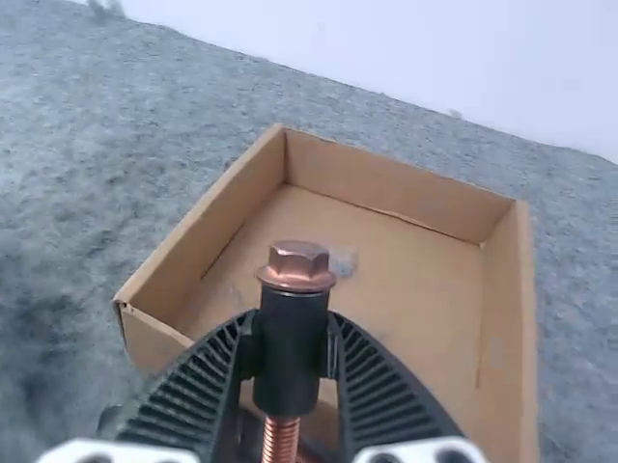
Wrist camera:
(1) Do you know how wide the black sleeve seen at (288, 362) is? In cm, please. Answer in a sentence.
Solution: I'd estimate 1.8 cm.
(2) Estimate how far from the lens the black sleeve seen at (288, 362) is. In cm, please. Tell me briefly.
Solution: Depth: 11.3 cm.
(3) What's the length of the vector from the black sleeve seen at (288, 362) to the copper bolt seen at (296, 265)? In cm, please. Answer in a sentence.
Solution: I'd say 2.5 cm.
